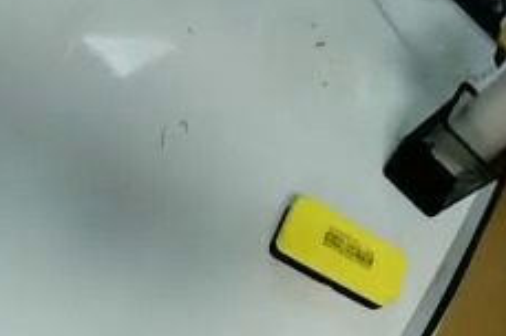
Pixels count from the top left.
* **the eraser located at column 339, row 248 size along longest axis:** 4.6 inches
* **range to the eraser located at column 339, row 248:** 14.3 inches
